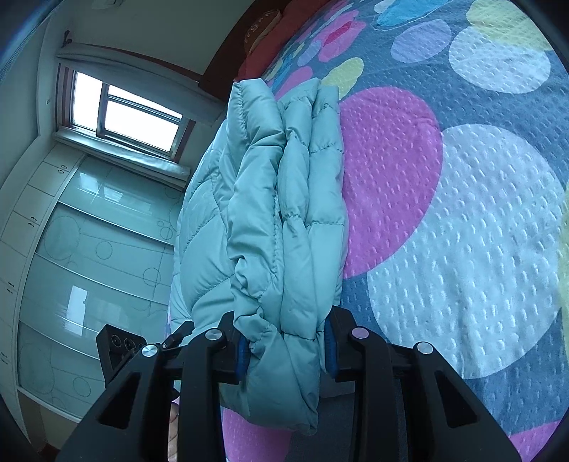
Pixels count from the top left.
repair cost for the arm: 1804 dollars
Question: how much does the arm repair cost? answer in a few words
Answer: 1804 dollars

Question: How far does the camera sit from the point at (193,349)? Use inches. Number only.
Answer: 2.6

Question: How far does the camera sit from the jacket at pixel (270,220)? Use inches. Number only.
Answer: 4.0

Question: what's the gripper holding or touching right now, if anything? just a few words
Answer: a puffy quilted garment

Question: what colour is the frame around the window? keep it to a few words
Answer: brown

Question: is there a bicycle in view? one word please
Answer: no

